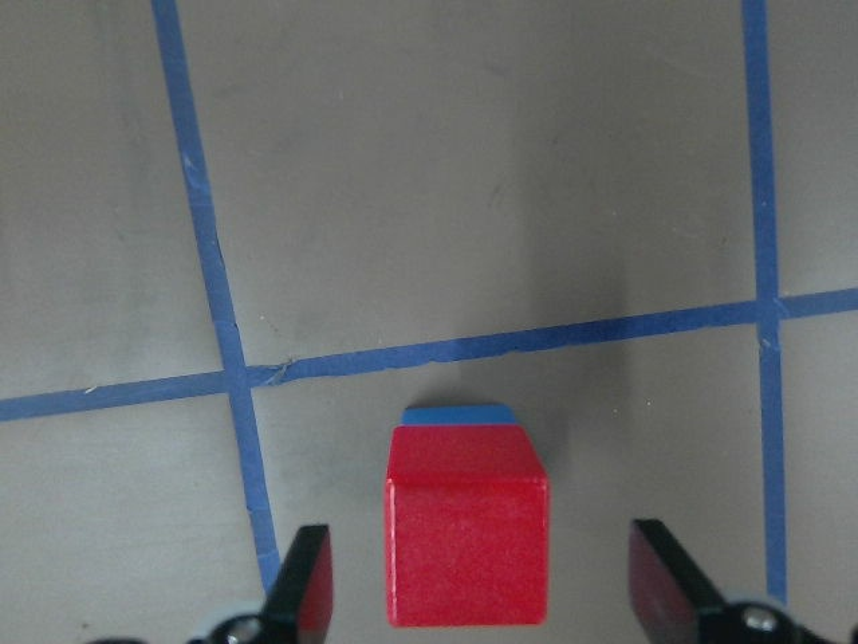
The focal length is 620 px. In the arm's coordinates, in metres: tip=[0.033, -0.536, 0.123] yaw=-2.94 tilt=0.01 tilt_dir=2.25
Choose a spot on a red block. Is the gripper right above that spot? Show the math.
Red block: pixel (465, 495)
Spot straight below the gripper: (472, 511)
Error right in the image ≈ -0.002 m
Error up in the image ≈ 0.005 m
Image right, in the arm's axes = (cos(yaw), sin(yaw)) = (cos(-2.94), sin(-2.94)) = (-0.980, -0.200)
Image up, in the arm's axes = (-sin(yaw), cos(yaw)) = (0.200, -0.980)
Move = error right * image right + error up * image up = -0.002 * (-0.980, -0.200) + 0.005 * (0.200, -0.980) = (0.003, -0.004) m
Target = tip + move = (0.033, -0.536) + (0.003, -0.004) = (0.036, -0.540) m
Length of the move = sqrt(0.003^2 + (-0.004)^2) = 0.005 m
Lined up (within 0.02 m)? 0.005 < 0.02, so yes
